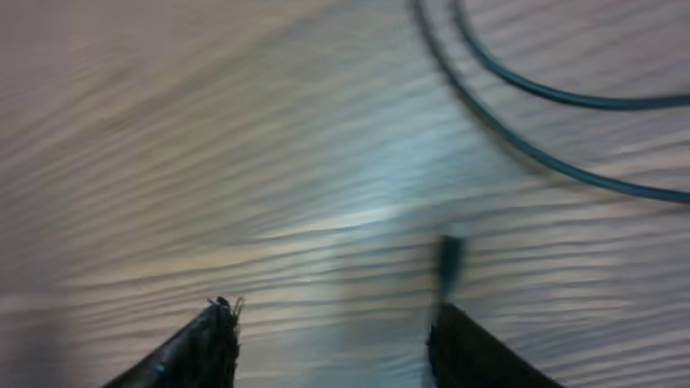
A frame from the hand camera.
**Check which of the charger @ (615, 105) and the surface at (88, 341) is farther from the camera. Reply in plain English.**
It's the surface at (88, 341).

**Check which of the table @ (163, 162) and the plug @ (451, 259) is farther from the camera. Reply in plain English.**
It's the table.

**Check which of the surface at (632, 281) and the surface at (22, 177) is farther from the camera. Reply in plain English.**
It's the surface at (22, 177).

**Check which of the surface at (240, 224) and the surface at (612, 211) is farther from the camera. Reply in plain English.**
It's the surface at (240, 224).

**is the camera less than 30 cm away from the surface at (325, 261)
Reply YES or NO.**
YES

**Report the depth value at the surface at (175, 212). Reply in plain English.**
Depth: 20.4 cm.

